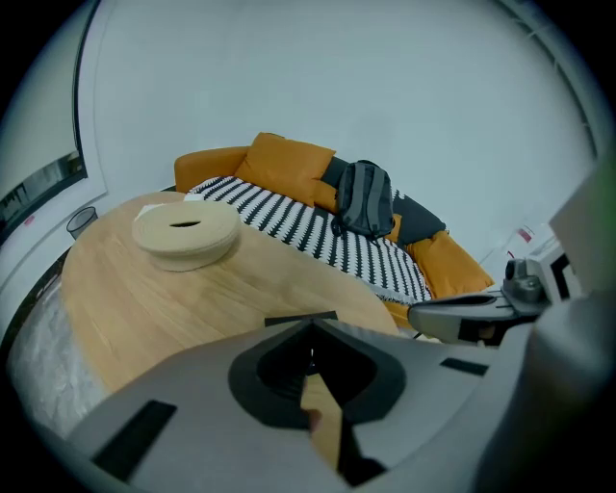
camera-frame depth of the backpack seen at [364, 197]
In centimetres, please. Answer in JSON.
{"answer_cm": 75.6}

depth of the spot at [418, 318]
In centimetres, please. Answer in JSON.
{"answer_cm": 12.2}

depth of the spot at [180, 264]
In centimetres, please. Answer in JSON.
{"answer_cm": 23.4}

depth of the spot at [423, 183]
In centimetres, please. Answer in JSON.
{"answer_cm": 78.9}

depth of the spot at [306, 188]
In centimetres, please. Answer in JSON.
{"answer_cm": 76.4}

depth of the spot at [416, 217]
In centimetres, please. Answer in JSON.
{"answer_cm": 85.9}

